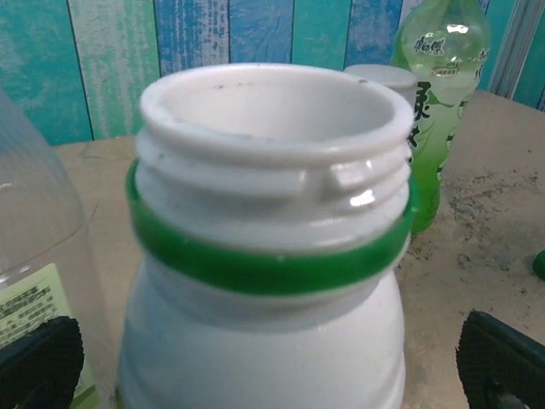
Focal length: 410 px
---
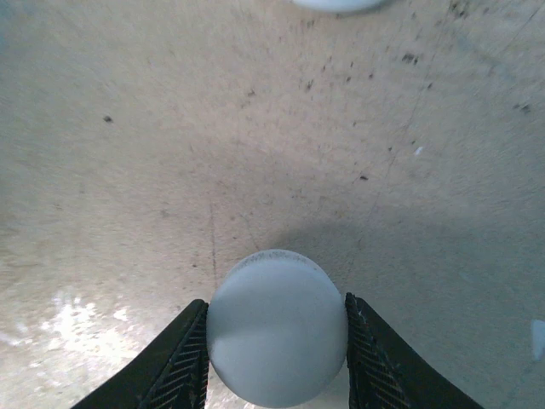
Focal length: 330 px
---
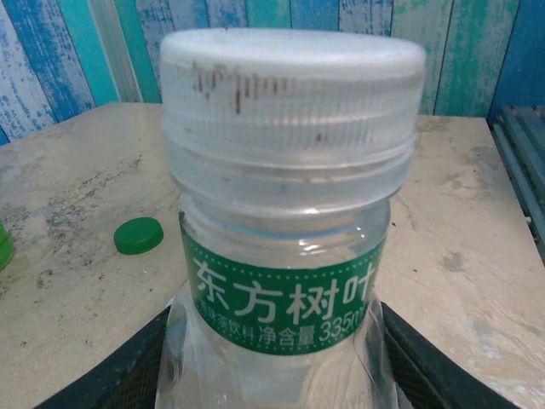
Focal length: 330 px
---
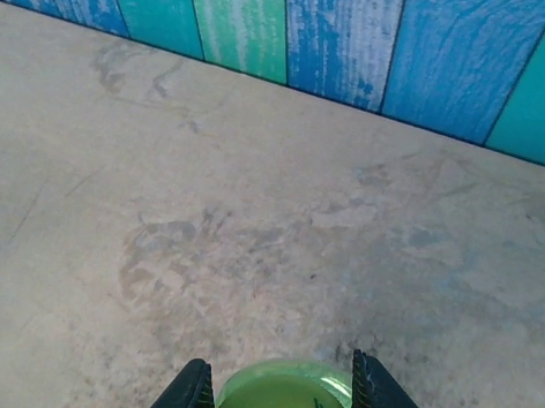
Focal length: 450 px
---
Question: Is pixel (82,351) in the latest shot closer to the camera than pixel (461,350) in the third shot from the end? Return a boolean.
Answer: False

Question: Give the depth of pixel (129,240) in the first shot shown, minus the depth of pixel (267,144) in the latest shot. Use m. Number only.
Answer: -0.057

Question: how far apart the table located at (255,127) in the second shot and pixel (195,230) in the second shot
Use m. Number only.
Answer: 0.042

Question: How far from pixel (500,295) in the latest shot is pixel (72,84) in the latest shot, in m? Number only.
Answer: 0.424

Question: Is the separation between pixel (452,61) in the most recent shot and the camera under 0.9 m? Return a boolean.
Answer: True

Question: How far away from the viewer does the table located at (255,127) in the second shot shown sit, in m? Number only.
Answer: 0.119

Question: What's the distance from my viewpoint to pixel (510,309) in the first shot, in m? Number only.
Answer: 0.295

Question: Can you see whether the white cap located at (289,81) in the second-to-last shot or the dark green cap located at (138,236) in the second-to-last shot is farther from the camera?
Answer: dark green cap

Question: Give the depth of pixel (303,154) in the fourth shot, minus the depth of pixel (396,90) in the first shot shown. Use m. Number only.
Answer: 0.188

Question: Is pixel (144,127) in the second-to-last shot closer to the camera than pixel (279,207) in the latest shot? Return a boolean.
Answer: False

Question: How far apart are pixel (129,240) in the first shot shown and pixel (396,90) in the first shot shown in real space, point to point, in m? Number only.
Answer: 0.244

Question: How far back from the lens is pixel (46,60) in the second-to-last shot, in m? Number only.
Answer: 0.593

